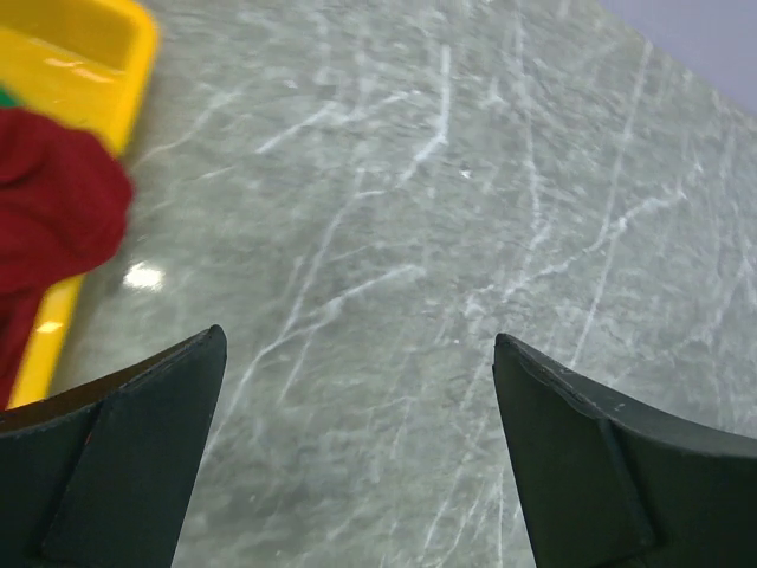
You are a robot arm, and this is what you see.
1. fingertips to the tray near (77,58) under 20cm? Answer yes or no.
no
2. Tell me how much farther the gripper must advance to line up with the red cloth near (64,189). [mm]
100mm
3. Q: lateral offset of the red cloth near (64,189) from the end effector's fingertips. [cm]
left by 15.2cm
